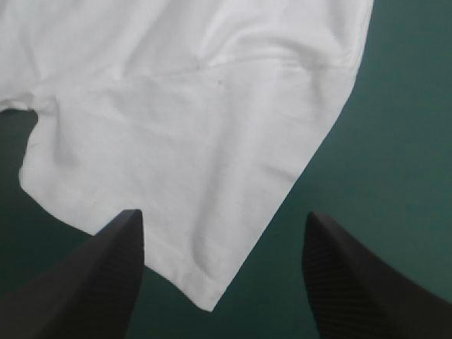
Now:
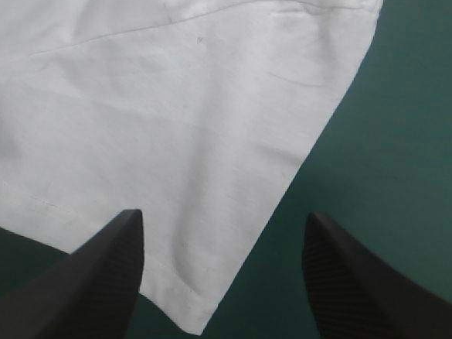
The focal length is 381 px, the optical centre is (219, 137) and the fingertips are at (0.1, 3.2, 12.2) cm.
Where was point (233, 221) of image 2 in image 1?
[240, 222]
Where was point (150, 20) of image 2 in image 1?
[182, 67]
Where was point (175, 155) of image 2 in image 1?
[196, 169]
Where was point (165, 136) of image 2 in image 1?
[190, 154]
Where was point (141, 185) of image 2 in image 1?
[168, 191]
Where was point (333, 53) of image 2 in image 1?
[321, 98]
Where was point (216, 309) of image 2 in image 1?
[225, 291]
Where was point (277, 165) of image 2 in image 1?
[277, 180]
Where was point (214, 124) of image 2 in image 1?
[228, 147]
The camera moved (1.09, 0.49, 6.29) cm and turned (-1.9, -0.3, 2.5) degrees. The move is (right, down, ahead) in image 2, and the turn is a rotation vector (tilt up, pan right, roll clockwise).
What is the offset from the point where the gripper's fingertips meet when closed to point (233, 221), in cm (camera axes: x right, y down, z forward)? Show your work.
Match in image 1: (240, 222)
Lens distortion: small
Without the rotation = (240, 222) rotated by (1.9, 0.3, -2.5) degrees = (245, 208)
Parallax in y = 208 - 221 = -13 px
Pixels from centre = 208 - 137 = 71 px
Depth = (focal length · move down - pixels from centre · move ahead) / parallax = (381 · 0.49 - 71 · 6.29) / (-13) = (186.69 - 446.59) / (-13) = -259.9 / (-13) = 20.0 cm
Right of the camera = (x - centre x) · depth / focal length = (233 - 219) · 20.0 / 381 = 0.7 cm
Down from the camera = (y - centre y) · depth / focal length = (221 - 137) · 20.0 / 381 = 4.4 cm
Offset = (right, down, depth) - fingertips = (0.7, 4.4, 20.0) - (0.1, 3.2, 12.2) = (0.6, 1.2, 7.8) cm
Between the fingers? no
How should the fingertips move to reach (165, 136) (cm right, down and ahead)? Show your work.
Match in image 1: (190, 154)
Lens distortion: small
Without the rotation = (190, 154) rotated by (1.9, 0.3, -2.5) degrees = (193, 143)
Parallax in x = 193 - 165 = 28 px
Pixels from centre = 193 - 219 = -26 px
Depth = (focal length · move right - pixels from centre · move ahead) / parallax = (381 · 1.09 - (-26) · 6.29) / 28 = (415.29 - (-163.54)) / 28 = 578.83 / 28 = 20.7 cm
Right of the camera = (x - centre x) · depth / focal length = (165 - 219) · 20.7 / 381 = -2.9 cm
Down from the camera = (y - centre y) · depth / focal length = (136 - 137) · 20.7 / 381 = -0.1 cm
Offset = (right, down, depth) - fingertips = (-2.9, -0.1, 20.7) - (0.1, 3.2, 12.2) = (-3.0, -3.3, 8.5) cm
Between the fingers? no
